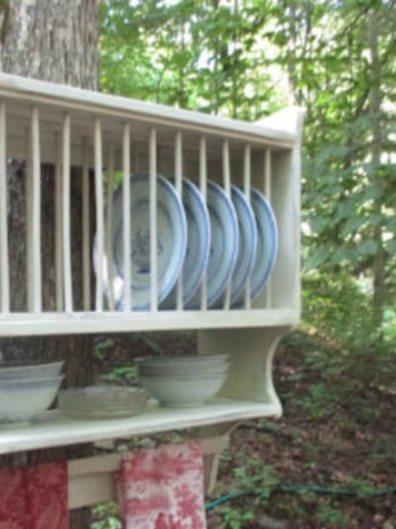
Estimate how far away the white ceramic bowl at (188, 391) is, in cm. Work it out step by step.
Endpoints: (142, 385), (225, 381)
Real size ≈ 16.8 cm
Size in the image = √((225 - 142)² + (385 - 381)²) = 83 px
Focal length ≈ 620 px
Depth = focal length × real size / size in the image = 620 × 16.8 / 83 = 125.5 cm
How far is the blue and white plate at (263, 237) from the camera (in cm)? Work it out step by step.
Endpoints: (254, 188), (253, 299)
Real size ≈ 22.1 cm
Size in the image = √((254 - 253)² + (299 - 188)²) = 111 px
Depth = focal length × real size / size in the image = 620 × 22.1 / 111 = 123.4 cm
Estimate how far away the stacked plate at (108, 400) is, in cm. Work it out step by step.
Endpoints: (57, 402), (147, 402)
Real size ≈ 17.1 cm
Size in the image = 147 - 57 = 90 px
Depth = focal length × real size / size in the image = 620 × 17.1 / 90 = 117.8 cm
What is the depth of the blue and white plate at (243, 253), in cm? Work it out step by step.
Endpoints: (235, 186), (235, 306)
Real size ≈ 23.2 cm
Size in the image = 306 - 186 = 120 px
Depth = focal length × real size / size in the image = 620 × 23.2 / 120 = 119.9 cm
